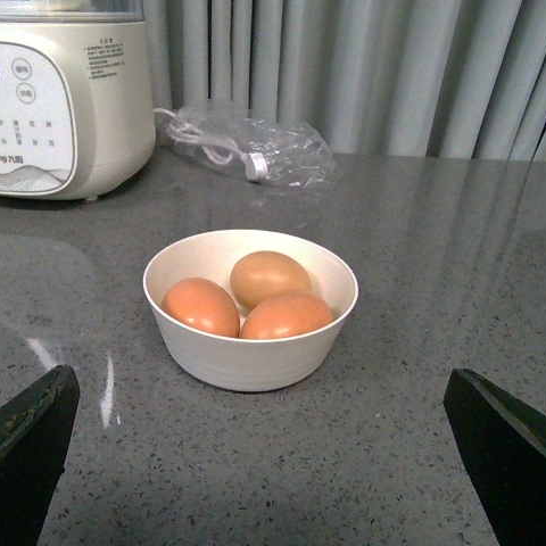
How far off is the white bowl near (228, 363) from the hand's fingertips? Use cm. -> 12cm
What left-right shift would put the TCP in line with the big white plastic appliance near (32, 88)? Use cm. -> left 16cm
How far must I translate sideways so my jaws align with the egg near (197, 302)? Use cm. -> left 2cm
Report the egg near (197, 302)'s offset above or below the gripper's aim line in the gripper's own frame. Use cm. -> down 6cm
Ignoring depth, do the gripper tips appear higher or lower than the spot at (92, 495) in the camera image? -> higher
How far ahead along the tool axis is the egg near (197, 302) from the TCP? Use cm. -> 13cm
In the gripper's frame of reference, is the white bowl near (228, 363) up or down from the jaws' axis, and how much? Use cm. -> down 7cm
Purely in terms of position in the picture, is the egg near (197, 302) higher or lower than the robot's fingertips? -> higher
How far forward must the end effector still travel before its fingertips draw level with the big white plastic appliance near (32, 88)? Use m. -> 0.32m
